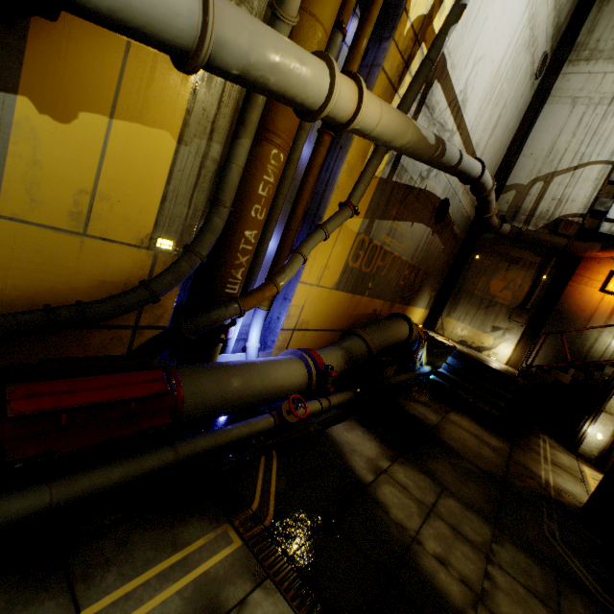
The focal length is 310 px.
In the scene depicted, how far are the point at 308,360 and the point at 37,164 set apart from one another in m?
4.24

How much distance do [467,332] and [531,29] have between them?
10082 mm

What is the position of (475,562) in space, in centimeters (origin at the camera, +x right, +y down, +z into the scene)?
(200, 304, 365)

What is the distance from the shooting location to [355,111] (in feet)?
11.8

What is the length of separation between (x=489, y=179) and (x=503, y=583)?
8621 mm

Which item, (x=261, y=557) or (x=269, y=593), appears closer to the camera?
(x=269, y=593)

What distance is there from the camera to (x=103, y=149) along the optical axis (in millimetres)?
3033

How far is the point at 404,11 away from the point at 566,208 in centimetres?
996

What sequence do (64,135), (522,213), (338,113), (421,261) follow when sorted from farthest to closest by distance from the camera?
(522,213)
(421,261)
(338,113)
(64,135)

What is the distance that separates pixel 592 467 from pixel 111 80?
12683 millimetres

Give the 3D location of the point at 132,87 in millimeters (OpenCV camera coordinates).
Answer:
(-1705, -2146, 3006)

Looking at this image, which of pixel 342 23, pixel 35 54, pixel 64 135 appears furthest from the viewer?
pixel 342 23

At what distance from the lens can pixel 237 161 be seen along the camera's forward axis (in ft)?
12.6

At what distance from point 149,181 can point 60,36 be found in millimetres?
1257

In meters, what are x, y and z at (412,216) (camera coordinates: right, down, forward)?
(2.93, -2.53, 8.57)

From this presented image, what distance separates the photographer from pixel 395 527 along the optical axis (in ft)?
12.1

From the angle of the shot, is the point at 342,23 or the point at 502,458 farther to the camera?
the point at 502,458

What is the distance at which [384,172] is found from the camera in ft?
22.0

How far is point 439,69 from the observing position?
262 inches

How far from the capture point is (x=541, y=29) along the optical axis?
32.2ft

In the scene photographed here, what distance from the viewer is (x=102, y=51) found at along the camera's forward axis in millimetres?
2746

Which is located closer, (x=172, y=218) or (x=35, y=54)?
(x=35, y=54)

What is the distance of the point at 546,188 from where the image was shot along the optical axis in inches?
456
